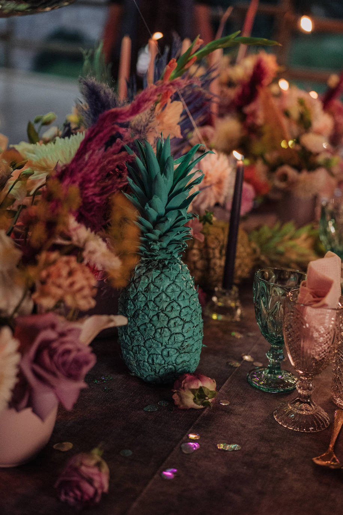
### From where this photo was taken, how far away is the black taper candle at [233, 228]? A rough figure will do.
46 in

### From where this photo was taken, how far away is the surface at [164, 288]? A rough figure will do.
36 in

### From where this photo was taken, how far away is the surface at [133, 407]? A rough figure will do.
36 in

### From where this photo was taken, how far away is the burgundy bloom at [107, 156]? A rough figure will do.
31 in

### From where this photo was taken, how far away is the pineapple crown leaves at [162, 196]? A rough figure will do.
36 in

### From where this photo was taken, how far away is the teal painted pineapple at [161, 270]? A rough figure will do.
37 in

